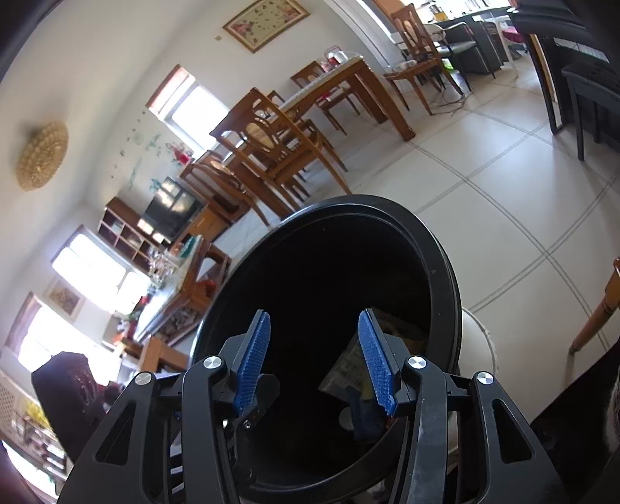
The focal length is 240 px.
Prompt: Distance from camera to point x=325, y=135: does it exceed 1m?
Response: Yes

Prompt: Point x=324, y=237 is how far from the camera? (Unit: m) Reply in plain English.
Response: From the viewpoint of this photo, point x=324, y=237 is 0.26m away.

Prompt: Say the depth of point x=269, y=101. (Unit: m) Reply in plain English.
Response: Point x=269, y=101 has a depth from the camera of 1.16m.

